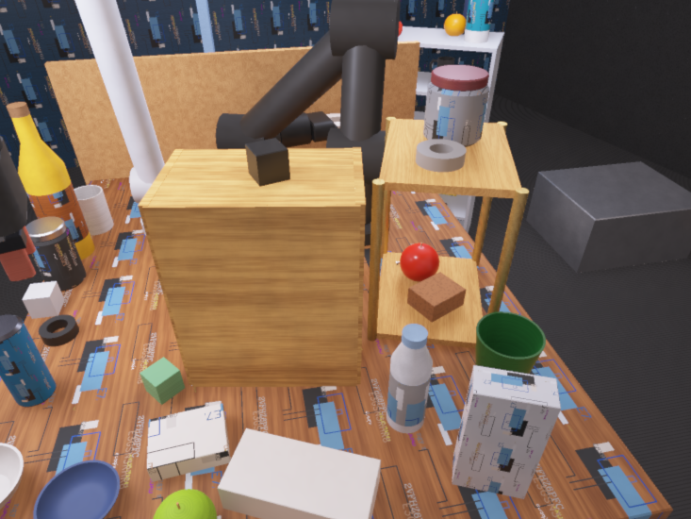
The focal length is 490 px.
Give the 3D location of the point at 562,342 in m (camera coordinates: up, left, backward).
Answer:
(-0.301, -0.791, -1.813)

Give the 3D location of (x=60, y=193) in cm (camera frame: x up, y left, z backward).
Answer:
(12.0, 52.1, -89.5)

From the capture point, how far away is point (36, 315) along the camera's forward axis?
2.735ft

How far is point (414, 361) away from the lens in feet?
1.92

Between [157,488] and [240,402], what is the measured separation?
15.0 centimetres

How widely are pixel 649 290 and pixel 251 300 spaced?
1.98m

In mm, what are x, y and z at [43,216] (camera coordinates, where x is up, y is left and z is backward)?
(79, 559, -905)

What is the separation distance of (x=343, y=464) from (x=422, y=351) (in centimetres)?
16.0

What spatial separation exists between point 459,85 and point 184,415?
57.1 centimetres

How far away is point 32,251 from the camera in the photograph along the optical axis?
0.52m

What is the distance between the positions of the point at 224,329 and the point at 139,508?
0.23m

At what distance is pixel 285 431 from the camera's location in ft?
2.16

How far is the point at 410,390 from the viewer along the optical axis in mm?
605

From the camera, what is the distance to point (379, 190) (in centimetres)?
63.5

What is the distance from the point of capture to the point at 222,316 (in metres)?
0.64

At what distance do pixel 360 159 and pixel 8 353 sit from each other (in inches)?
20.38

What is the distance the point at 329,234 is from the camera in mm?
564

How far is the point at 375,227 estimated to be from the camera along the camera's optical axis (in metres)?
0.67
